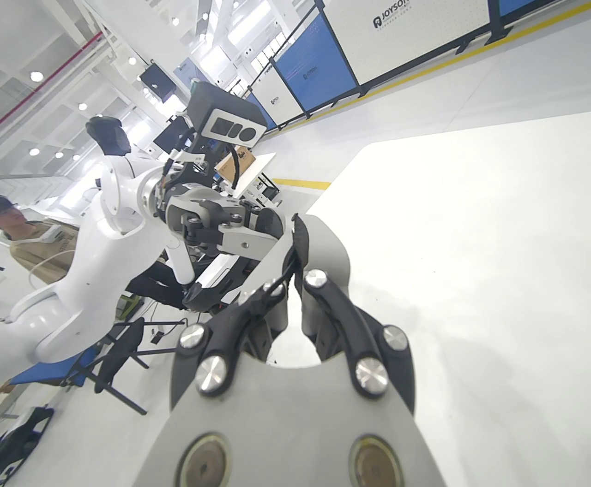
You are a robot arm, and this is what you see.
The z-distance from the camera to the spot at pixel (x=494, y=50) is 154 cm.
The dark strip at (x=287, y=271) lies at a distance from the spot at pixel (x=82, y=87) of about 668 cm.
Comparing the dark strip at (x=287, y=271) and the spot at pixel (x=324, y=26), the smaller distance from the camera belongs to the dark strip at (x=287, y=271).
The photo places the spot at pixel (x=202, y=14) at a depth of 433 cm.
Relative to the camera, the spot at pixel (x=82, y=87) is deeper than the spot at pixel (x=129, y=387) by 204 cm.
Out of the spot at pixel (x=265, y=38) and the spot at pixel (x=508, y=79), the one further from the camera is the spot at pixel (x=265, y=38).
Between the spot at pixel (x=265, y=38) and the spot at pixel (x=508, y=79), the distance is 509 cm.
